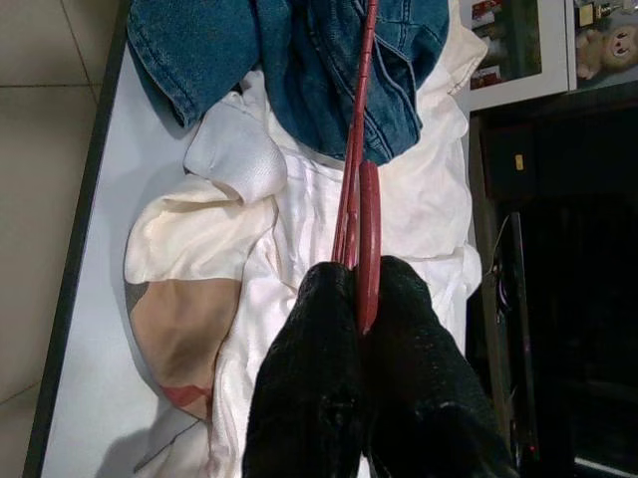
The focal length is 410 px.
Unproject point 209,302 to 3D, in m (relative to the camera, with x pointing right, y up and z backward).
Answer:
(-0.067, -0.041, -0.246)

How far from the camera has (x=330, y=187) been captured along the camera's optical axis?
0.31 meters

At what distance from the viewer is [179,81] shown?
0.737ft

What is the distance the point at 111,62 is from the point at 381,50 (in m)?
0.17

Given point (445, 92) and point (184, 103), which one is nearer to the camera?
point (184, 103)

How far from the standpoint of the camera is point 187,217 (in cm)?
22.9

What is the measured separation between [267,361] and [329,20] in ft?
0.77

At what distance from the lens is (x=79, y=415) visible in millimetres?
197

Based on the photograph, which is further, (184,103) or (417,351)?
(184,103)

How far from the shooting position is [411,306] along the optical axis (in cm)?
7.2

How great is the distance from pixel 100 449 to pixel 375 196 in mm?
209

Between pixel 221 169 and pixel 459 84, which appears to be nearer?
pixel 221 169

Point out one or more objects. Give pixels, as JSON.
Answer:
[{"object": "wire", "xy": [355, 168]}]

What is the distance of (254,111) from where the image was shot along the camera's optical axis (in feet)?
0.88

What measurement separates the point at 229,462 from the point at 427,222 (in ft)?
1.25

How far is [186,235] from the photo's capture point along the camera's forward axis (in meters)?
0.23

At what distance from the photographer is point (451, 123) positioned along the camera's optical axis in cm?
62.8

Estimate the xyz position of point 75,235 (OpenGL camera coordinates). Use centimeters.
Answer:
(-12.6, 0.0, -20.6)
